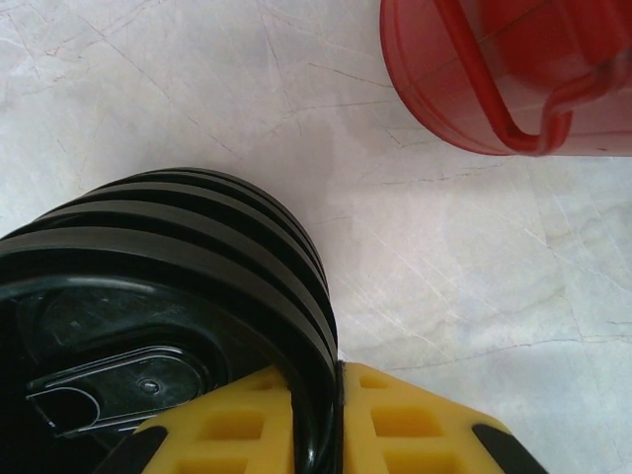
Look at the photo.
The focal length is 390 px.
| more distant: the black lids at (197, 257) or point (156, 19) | point (156, 19) |
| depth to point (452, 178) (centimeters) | 14.3 |
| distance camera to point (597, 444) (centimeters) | 17.1 |
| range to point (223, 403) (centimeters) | 7.1 |
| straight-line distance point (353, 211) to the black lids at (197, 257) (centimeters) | 8.2 |
